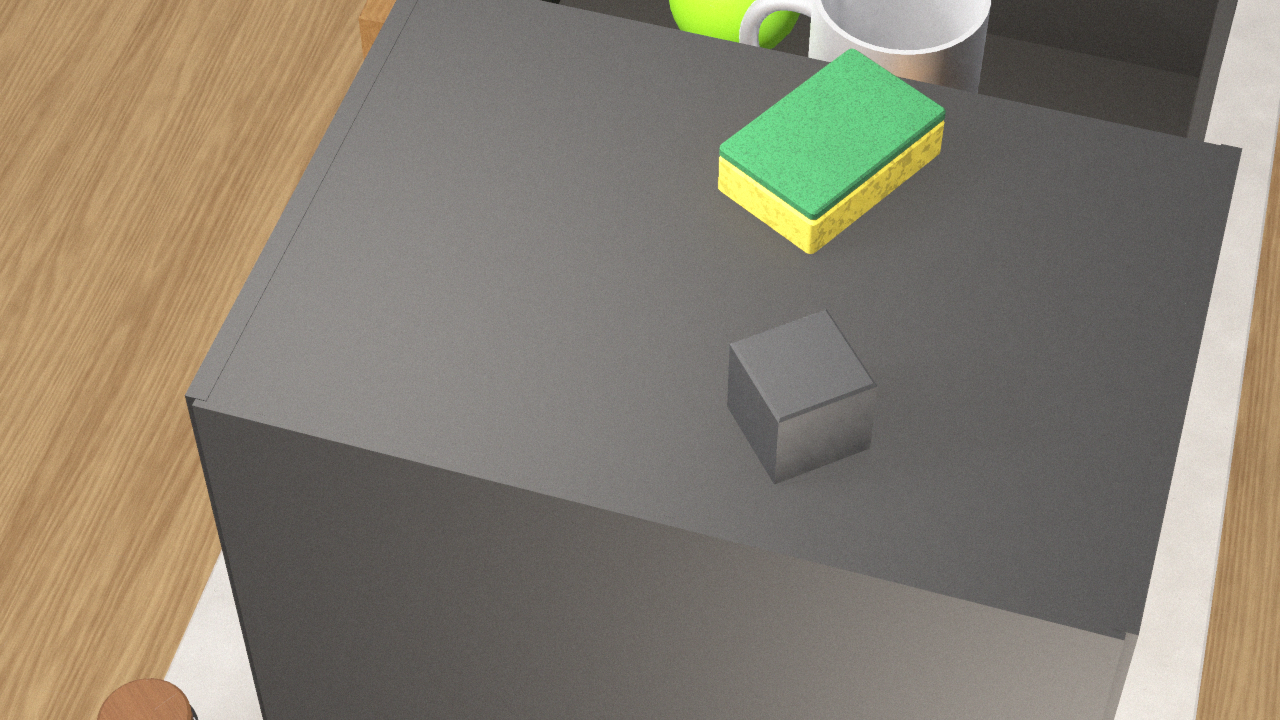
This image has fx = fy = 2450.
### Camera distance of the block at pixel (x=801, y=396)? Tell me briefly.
The block at pixel (x=801, y=396) is at a depth of 95.4 cm.

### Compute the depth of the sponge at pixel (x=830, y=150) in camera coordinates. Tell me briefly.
The camera is separated from the sponge at pixel (x=830, y=150) by 105.6 cm.

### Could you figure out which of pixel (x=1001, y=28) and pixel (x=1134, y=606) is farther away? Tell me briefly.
Of pixel (x=1001, y=28) and pixel (x=1134, y=606), the one farther from the camera is pixel (x=1001, y=28).

